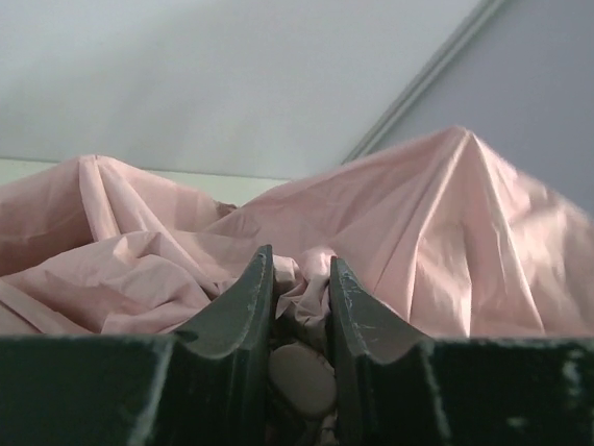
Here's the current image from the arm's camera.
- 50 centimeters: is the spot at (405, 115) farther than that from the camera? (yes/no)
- Yes
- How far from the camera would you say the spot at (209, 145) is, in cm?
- Estimated at 70.7 centimeters.
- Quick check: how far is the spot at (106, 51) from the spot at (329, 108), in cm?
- 41.6 centimeters or so.
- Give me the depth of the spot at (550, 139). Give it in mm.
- I'd say 690 millimeters.
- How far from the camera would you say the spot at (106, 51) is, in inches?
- Approximately 19.4 inches.
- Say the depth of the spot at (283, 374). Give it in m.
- I'd estimate 0.103 meters.
